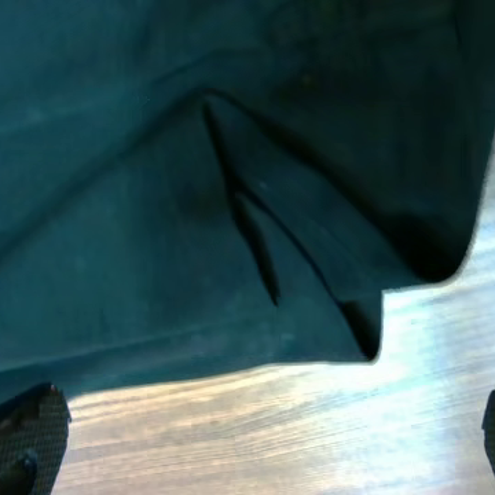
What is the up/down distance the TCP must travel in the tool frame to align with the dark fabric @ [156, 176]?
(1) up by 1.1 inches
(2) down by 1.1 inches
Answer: (1) up by 1.1 inches
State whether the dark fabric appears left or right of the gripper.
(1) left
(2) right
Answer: (1) left
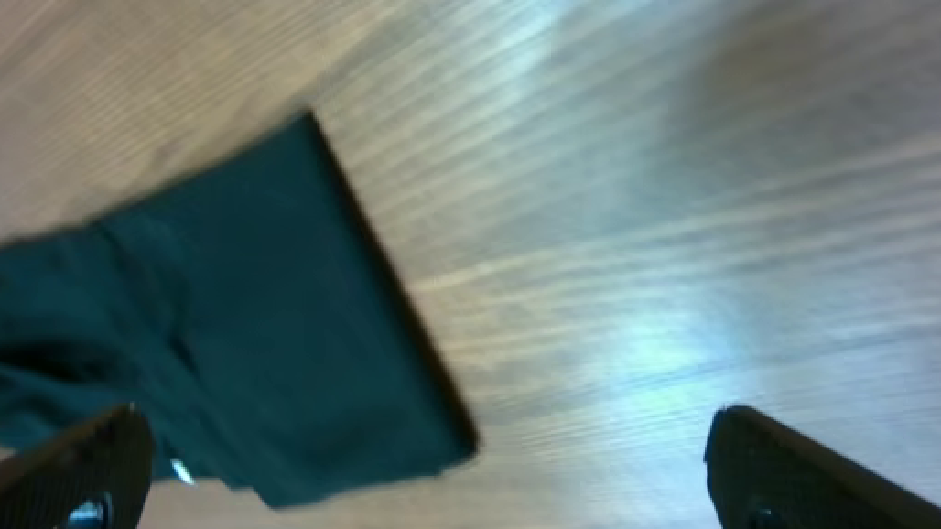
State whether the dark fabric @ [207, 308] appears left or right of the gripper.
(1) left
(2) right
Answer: (1) left
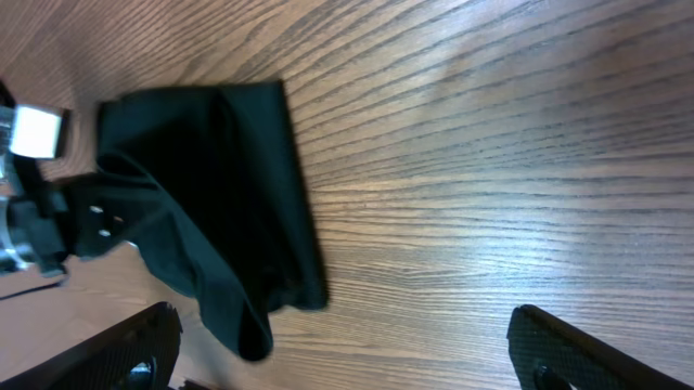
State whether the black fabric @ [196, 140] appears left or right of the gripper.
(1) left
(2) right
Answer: (1) left
